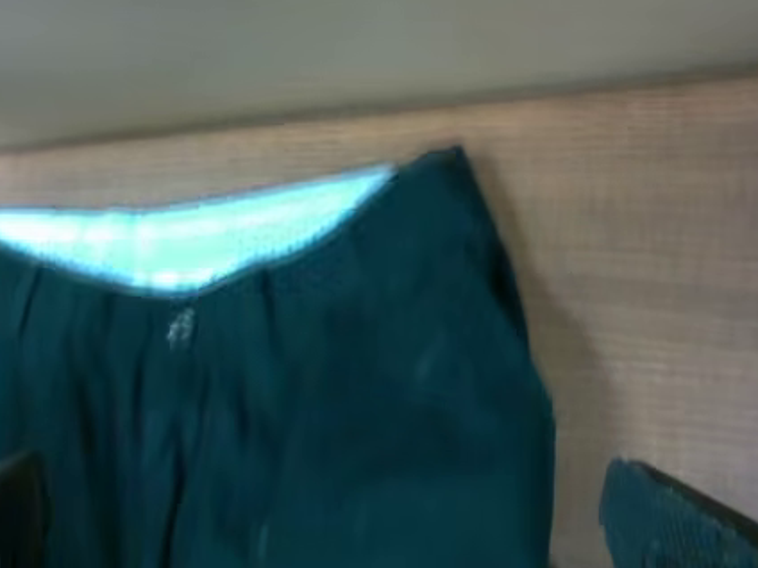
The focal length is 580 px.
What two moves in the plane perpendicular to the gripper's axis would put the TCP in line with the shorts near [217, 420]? Left 6.6 centimeters, then down 13.2 centimeters
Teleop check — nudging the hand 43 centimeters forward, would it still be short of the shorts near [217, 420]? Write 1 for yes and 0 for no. 0
